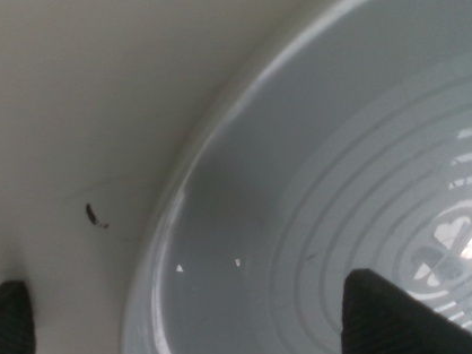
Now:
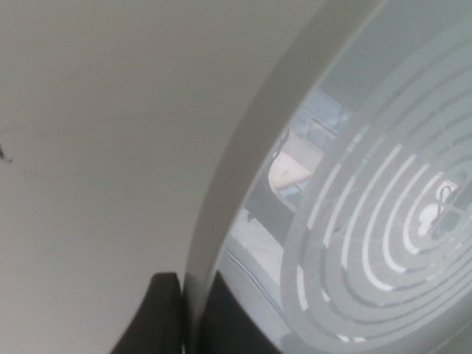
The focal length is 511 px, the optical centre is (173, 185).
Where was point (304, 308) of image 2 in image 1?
out of view
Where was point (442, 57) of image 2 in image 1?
out of view
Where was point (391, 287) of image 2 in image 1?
out of view
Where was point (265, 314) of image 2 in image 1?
out of view
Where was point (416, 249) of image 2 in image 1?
out of view
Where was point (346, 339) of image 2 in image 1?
out of view
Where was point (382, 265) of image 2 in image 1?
out of view
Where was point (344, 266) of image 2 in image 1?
out of view
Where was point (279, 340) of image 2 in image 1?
out of view
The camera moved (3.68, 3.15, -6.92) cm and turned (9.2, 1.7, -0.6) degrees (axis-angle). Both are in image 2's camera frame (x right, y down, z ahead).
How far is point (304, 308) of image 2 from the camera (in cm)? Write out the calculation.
Same point in image 1: out of view, so can't triangulate
Estimated depth ≈ 14.2 cm
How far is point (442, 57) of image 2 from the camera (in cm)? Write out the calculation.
Same point in image 1: out of view, so can't triangulate
Estimated depth ≈ 12.5 cm
